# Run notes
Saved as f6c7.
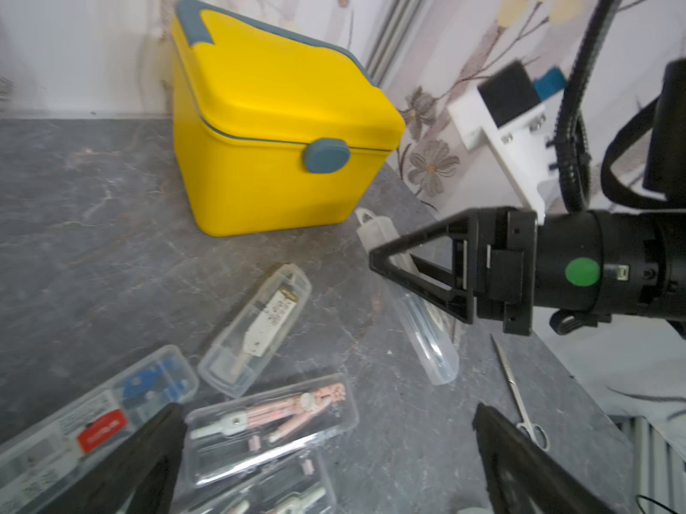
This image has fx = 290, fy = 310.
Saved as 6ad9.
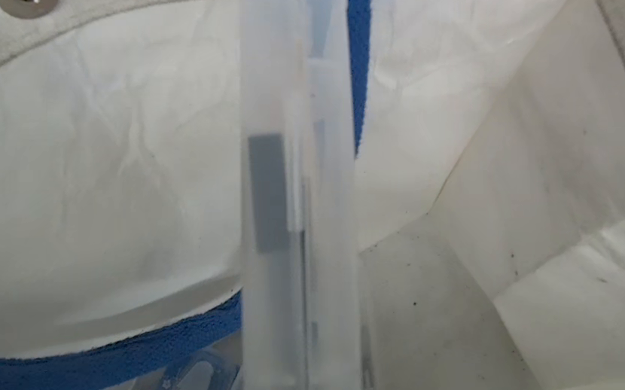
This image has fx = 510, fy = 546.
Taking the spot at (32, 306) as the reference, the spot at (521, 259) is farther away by 3.0 cm.
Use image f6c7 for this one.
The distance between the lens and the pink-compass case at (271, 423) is 22.9 cm.
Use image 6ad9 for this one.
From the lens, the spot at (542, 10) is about 14.4 cm away.
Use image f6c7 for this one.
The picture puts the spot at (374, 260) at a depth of 21.0 cm.
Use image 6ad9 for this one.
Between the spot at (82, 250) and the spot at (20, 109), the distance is 5.8 cm.
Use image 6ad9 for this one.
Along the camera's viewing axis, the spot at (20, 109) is 13.0 cm out.
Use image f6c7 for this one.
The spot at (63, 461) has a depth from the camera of 15.6 cm.
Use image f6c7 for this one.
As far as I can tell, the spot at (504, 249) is 15.7 cm from the camera.
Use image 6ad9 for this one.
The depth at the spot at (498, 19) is 14.6 cm.
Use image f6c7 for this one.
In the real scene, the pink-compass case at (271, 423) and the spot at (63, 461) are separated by 12.6 cm, point to point.
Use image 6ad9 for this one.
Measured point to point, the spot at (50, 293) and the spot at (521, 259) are 17.2 cm apart.
